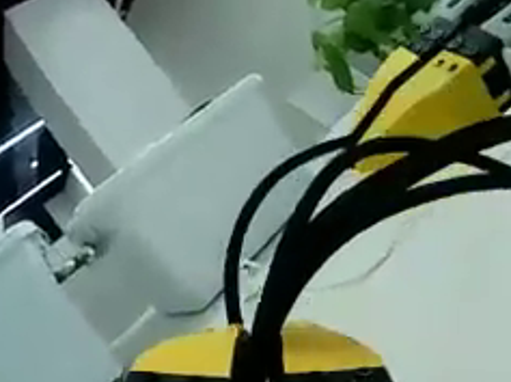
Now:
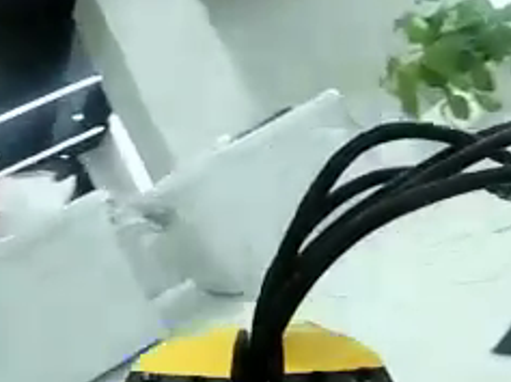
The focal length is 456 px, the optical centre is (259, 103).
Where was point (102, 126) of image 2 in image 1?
[60, 169]
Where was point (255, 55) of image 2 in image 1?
[190, 66]
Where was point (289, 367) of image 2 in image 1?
on the gripper
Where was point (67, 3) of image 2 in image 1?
out of view
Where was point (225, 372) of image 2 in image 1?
on the gripper
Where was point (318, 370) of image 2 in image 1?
on the gripper
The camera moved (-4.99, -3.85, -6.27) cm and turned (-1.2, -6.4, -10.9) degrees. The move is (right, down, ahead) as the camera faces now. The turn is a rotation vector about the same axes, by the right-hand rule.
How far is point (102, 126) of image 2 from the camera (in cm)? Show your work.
In image 1: (60, 169)
Lens distortion: too large to triangulate
Estimated depth ≈ 508.4 cm
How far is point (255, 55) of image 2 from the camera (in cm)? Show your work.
In image 1: (190, 66)
Lens distortion: small
With the camera's turn undone = (190, 66) rotated by (1.2, 6.4, 10.9) degrees = (250, 49)
Shift in y = 49 - 55 = -6 px, too small to triangulate
Estimated depth ≈ 441.1 cm
